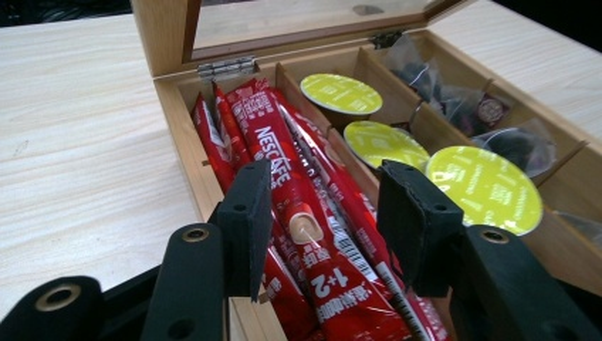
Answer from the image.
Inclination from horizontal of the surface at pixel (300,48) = 88°
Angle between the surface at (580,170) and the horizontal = 82°
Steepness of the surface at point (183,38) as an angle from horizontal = 47°
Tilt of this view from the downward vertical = 41°
